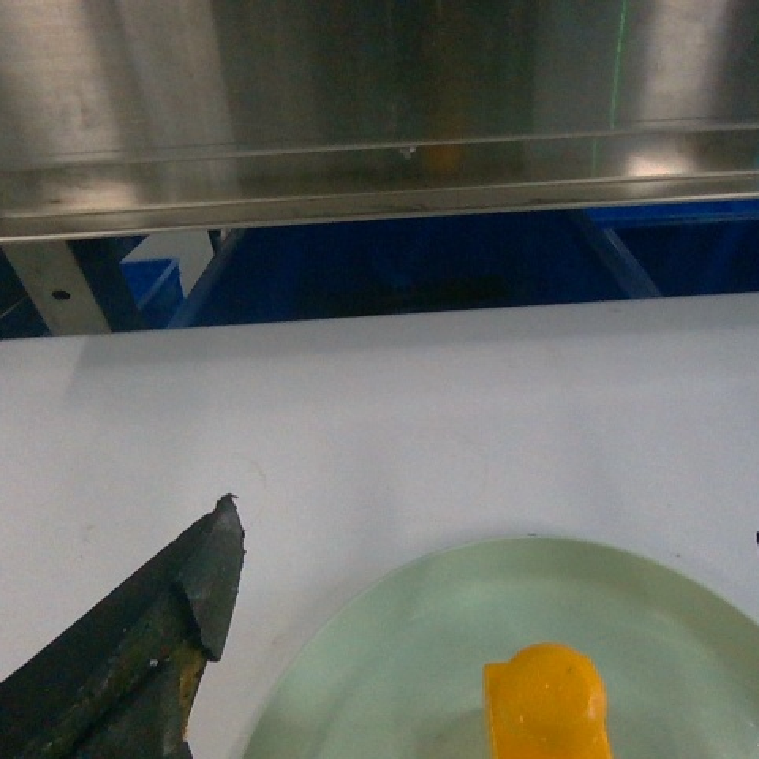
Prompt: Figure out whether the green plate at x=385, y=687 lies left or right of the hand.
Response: Left.

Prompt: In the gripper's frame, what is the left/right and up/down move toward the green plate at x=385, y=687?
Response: Left by 1.0 in / down by 4.4 in.

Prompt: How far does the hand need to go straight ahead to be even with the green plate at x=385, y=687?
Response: Roughly 2.0 in.

